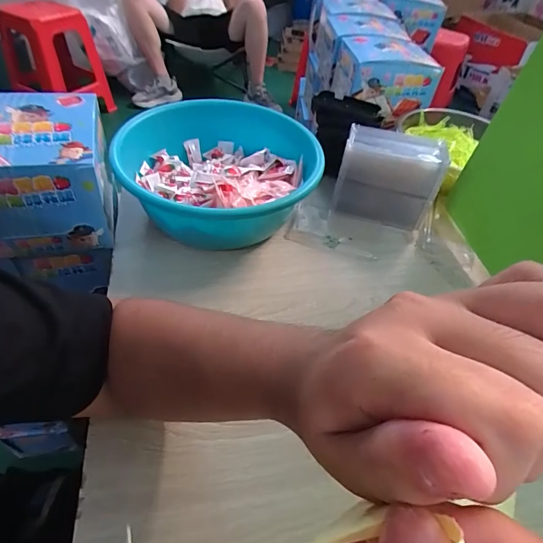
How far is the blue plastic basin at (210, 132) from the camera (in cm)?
55.3
